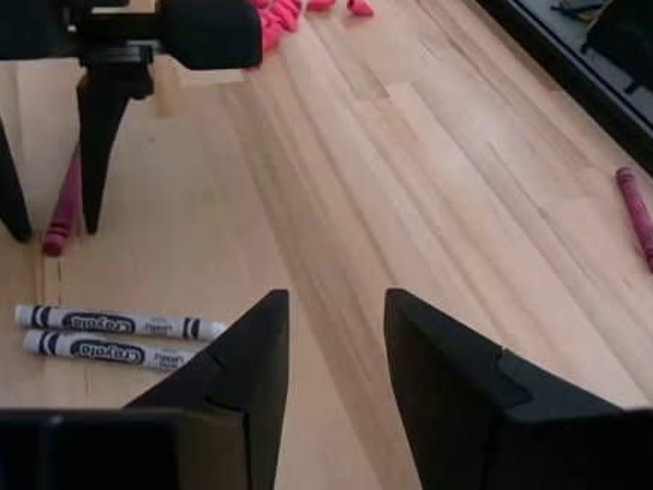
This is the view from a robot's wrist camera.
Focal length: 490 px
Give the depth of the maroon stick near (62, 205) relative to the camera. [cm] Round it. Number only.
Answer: 24
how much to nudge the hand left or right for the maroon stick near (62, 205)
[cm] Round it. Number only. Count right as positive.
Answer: -13
